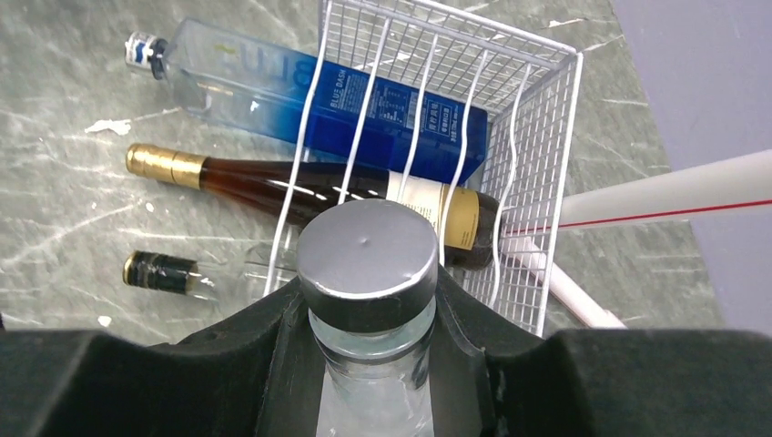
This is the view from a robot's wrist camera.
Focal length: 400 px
From where this photo was taken, how far away is the gold cap near (165,164) (millimeters)? No need to be exact. Leave out the unit.
=> 330
How wide is the round silver cap near (368,264) where the fingers would close on it (millimeters)? No need to be exact. Leave out the unit.
=> 33
Check the length of the gold cap near (165,164). (Unit: millimeters) No need to be exact. Leave out the unit.
=> 63
How much jaw opening does the gold cap near (165,164) require (millimeters)? No need to be exact. Leave out the unit.
=> 28
Which is nearer to the camera, would you say: the round silver cap near (368,264) or the bottle near (237,77)?
=> round silver cap
What distance is there between the gold cap near (165,164) and the bottle near (237,77) (millimeters)? No need to be exact. Leave out the unit.
=> 95
